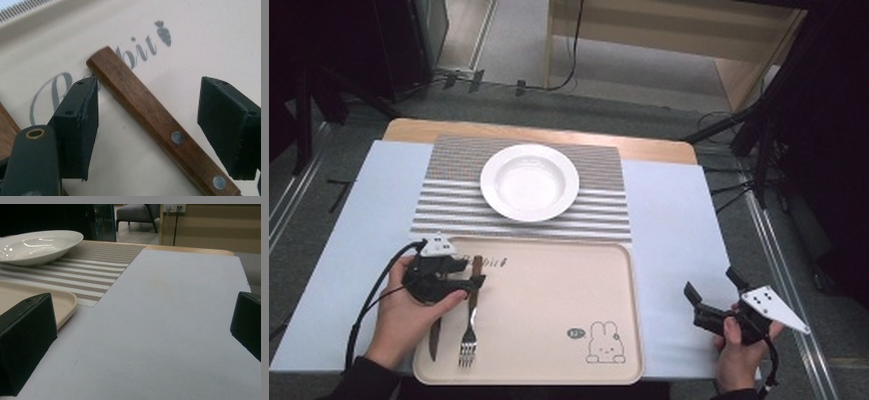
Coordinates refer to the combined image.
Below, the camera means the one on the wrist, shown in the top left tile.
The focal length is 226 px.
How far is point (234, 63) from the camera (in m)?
0.146
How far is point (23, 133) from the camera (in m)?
0.064
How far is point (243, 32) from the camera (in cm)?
15.9
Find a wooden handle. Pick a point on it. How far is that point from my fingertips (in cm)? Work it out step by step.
Where the fingertips would meet: pixel (146, 95), depth ≈ 11.2 cm
Wooden handle: pixel (150, 115), depth ≈ 11.3 cm
Ahead = object depth − fingertip depth = 11.3 − 11.2 = 0.1 cm
Right of the fingertips ≈ 0.2 cm
Down from the fingertips ≈ 1.0 cm
Straight-line distance = √(ahead² + right² + down²) = √(0.1² + 0.2² + 1.0²) = 1.0 cm
